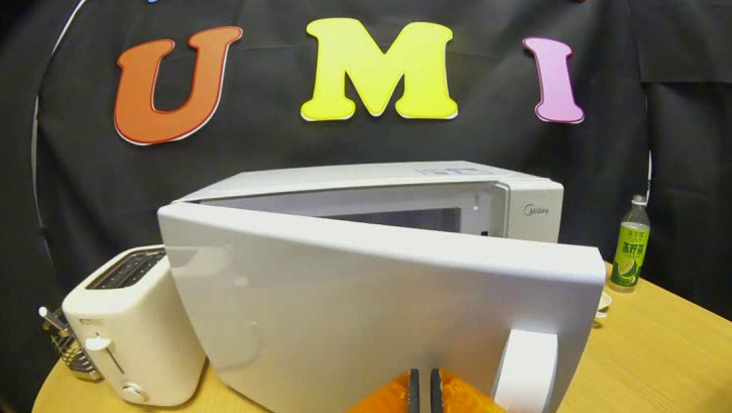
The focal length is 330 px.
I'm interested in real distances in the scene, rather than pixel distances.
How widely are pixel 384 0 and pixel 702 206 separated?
1.086 metres

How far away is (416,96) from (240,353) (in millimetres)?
618

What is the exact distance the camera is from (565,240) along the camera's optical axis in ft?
2.372

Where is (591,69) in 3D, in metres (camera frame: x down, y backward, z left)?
(-0.468, -0.668, -0.595)

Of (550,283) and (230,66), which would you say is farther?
(230,66)

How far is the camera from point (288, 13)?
57.0cm

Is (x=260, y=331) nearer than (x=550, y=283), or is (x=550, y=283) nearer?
(x=550, y=283)

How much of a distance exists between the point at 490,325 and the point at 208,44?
0.731 m

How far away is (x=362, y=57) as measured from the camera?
618 mm

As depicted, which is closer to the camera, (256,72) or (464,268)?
(464,268)

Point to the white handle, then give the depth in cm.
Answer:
(525, 376), 9.1 cm

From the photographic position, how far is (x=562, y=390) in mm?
107

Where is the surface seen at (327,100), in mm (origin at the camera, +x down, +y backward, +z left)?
(-240, -616, 85)

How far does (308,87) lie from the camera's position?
605 mm

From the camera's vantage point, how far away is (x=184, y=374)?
0.863 feet

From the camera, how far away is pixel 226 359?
23.7 centimetres

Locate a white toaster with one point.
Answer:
(130,327)

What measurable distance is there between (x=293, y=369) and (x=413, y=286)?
0.125 metres

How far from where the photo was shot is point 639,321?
33.2 cm
